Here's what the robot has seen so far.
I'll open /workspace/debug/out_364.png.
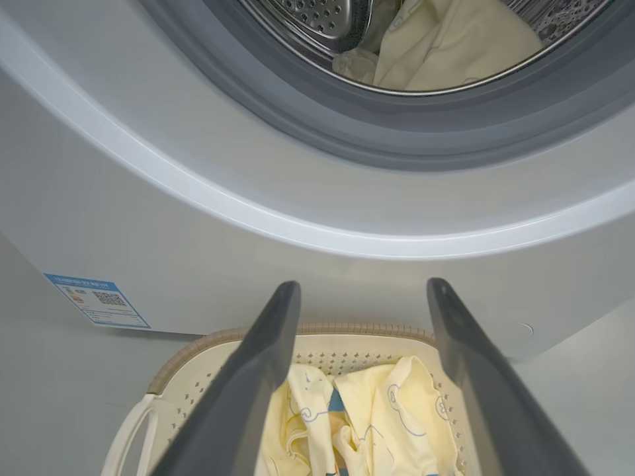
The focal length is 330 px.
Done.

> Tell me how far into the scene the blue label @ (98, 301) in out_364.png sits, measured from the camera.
Approximately 248 mm
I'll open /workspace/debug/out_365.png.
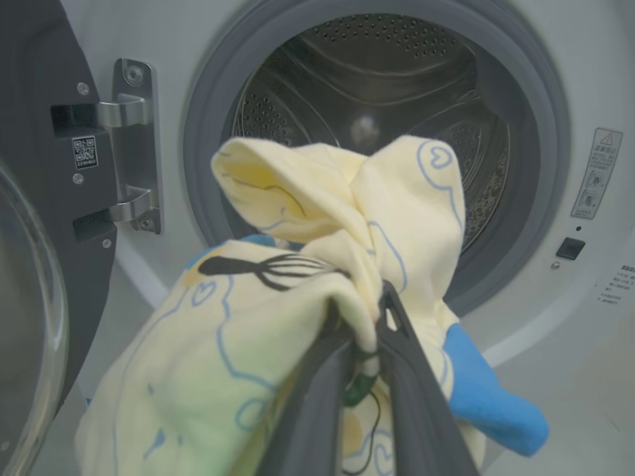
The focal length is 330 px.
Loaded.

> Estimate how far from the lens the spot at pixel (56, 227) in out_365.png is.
Approximately 201 mm
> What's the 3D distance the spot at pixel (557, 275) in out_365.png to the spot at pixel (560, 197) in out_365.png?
Approximately 75 mm
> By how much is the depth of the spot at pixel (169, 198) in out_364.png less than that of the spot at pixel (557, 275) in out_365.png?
93 mm
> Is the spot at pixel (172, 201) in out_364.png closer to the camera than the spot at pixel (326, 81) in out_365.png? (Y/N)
Y
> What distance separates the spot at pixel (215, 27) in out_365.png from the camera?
Approximately 190 mm
